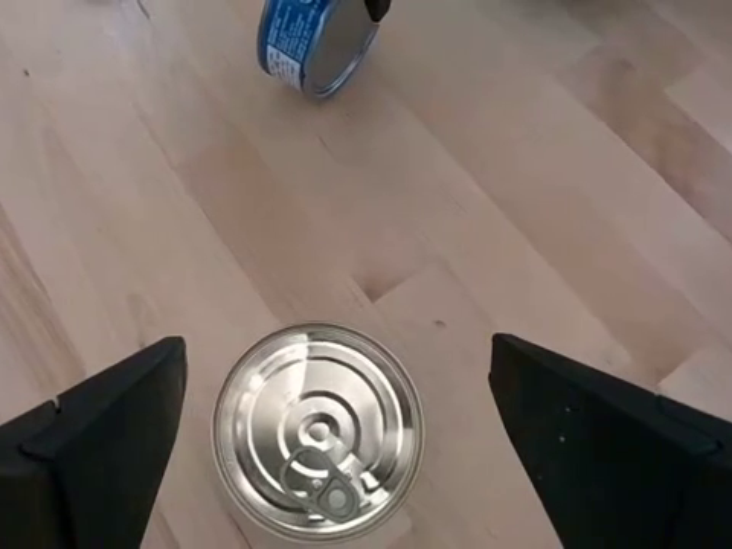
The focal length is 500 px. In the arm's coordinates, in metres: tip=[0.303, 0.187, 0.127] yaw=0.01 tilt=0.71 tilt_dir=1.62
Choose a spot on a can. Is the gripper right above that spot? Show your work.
Can: at (317, 427)
Spot straight below the gripper: (328, 403)
Gap right in the picture ~ -0.004 m
Gap up in the picture ~ -0.010 m
Picture right, in the arm's axes = (cos(yaw), sin(yaw)) = (cos(0.01), sin(0.01)) = (1.000, 0.010)
Picture up, in the arm's axes = (-sin(yaw), cos(yaw)) = (-0.010, 1.000)
Move = gap right * picture right + gap up * picture up = -0.004 * (1.000, 0.010) + (-0.010) * (-0.010, 1.000) = (-0.004, -0.010) m
New position = tip + move = (0.303, 0.187) + (-0.004, -0.010) = (0.299, 0.177) m
Distance to move = sqrt((-0.004)**2 + (-0.010)**2) = 0.011 m
Lined up (within 0.02 m)? 0.011 < 0.02, so yes
